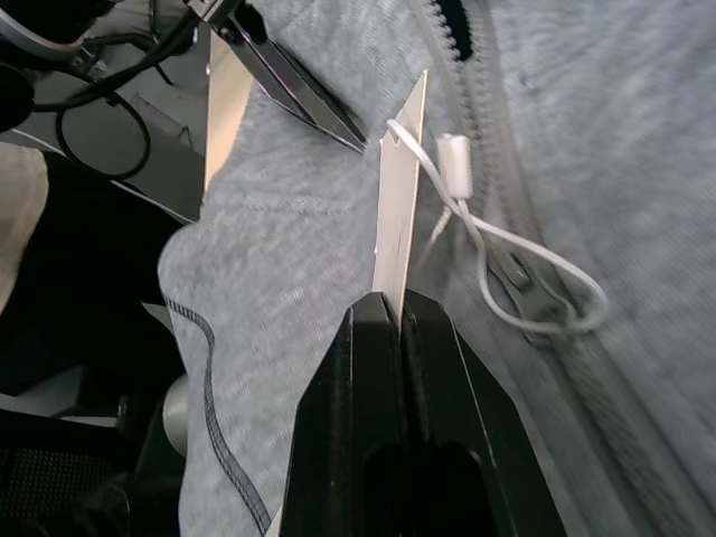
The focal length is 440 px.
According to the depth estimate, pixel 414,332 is 0.074 m from the camera.
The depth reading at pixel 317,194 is 0.151 m.
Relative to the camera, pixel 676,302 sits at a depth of 0.077 m.
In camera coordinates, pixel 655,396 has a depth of 0.076 m.
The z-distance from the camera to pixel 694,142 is 0.083 m.
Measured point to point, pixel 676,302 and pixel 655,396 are 0.017 m apart.
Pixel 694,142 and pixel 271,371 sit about 0.109 m from each other.
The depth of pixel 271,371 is 0.122 m.
